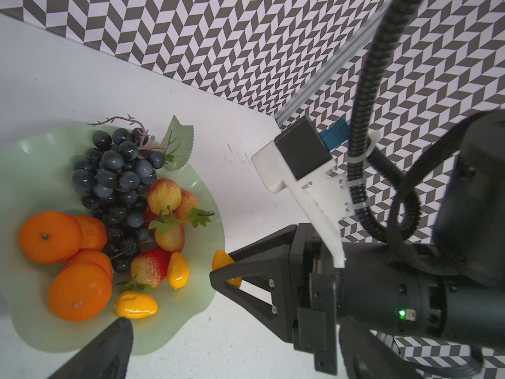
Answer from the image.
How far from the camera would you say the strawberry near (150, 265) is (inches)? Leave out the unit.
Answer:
9.1
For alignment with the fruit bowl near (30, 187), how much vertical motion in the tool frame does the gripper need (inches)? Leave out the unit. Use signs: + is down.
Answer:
-0.5
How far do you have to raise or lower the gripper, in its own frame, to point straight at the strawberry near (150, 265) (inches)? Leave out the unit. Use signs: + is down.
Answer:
3.0
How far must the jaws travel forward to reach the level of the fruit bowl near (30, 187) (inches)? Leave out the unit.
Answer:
4.4
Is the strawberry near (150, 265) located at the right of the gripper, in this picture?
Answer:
no
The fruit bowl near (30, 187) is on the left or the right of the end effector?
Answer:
left
